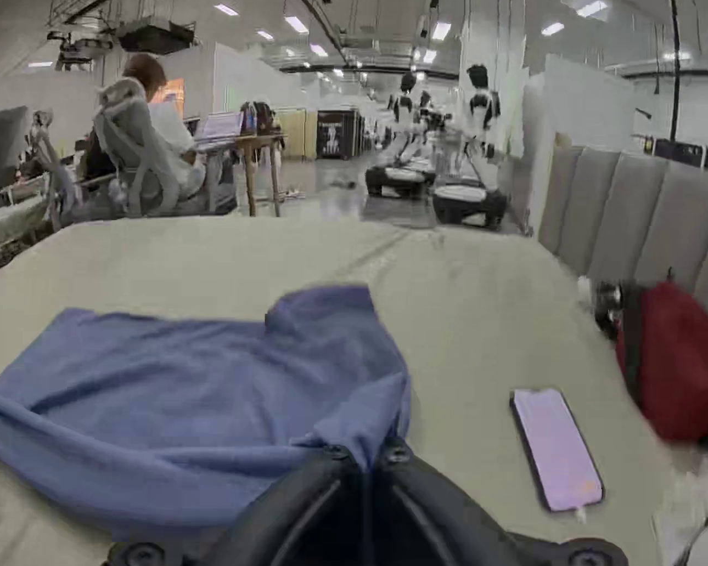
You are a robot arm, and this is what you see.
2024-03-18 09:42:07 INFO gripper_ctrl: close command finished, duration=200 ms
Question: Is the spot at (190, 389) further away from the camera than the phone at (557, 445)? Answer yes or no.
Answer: yes

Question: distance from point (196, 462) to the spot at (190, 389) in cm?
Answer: 11.9 centimeters

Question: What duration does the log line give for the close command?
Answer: 200 ms

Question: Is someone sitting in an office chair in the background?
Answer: Yes, on the left

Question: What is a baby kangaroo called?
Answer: A joey

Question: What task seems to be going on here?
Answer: The gripper seems to be handling or folding a piece of blue cloth on a table.

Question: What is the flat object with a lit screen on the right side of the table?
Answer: It is a phone.

